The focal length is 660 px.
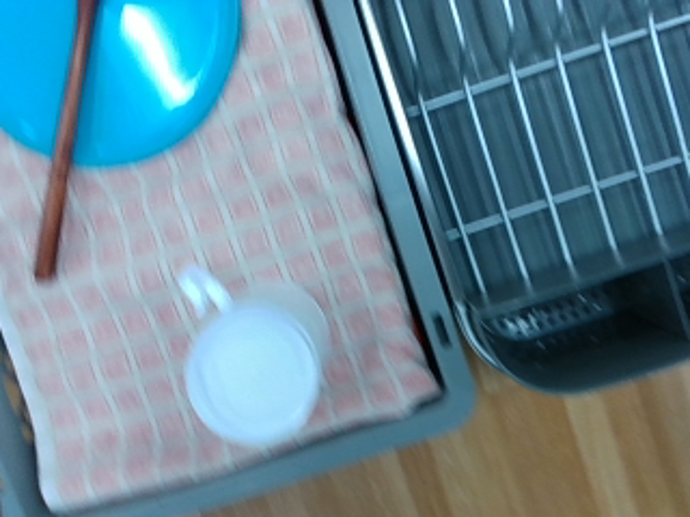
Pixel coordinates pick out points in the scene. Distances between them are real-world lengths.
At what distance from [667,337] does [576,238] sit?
0.338 feet

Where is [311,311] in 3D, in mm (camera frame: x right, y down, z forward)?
(-26, 31, 381)

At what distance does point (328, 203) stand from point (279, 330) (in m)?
0.096

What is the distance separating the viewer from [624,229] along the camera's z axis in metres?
0.451

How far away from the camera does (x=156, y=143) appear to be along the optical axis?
39.2 centimetres

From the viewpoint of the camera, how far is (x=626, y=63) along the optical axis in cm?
44.3

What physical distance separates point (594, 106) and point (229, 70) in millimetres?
242

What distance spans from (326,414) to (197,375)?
3.86 inches

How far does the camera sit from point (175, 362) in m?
0.411

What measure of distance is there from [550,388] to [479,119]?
0.636 ft

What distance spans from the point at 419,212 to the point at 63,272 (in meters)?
0.223

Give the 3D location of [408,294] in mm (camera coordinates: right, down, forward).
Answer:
(32, 22, 404)

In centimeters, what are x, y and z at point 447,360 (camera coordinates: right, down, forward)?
(5.3, 6.0, 38.4)

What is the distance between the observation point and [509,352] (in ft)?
1.343

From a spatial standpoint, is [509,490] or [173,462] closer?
[173,462]

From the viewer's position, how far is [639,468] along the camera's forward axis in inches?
20.10

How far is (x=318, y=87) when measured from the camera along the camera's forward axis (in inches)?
15.08

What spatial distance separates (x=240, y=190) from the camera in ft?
1.326

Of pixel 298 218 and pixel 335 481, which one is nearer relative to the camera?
pixel 298 218

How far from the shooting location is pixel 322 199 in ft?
1.293

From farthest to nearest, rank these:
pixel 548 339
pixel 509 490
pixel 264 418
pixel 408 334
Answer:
1. pixel 509 490
2. pixel 548 339
3. pixel 408 334
4. pixel 264 418

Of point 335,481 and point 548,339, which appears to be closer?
point 548,339

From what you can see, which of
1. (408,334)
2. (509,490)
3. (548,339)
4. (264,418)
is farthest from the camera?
(509,490)
